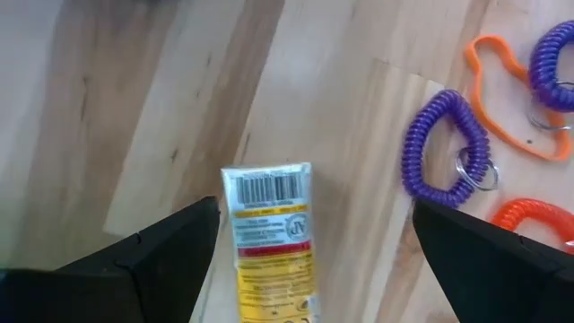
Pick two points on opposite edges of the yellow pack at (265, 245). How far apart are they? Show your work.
Physical size ≈ 3.1 cm
Edges: (235, 247), (312, 242)
Apparent size = sqrt((312 - 235)^2 + (247 - 242)^2) = 77 px
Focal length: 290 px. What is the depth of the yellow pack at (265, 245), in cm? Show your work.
Depth = focal length * physical size / apparent size = 290 * 3.1 / 77 = 11.7 cm
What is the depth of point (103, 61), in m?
0.120
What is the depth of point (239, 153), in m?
0.129
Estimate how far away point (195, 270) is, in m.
0.086
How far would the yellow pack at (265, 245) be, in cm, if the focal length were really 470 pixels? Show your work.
Depth = focal length * physical size / apparent size = 470 * 3.1 / 77 = 18.9 cm
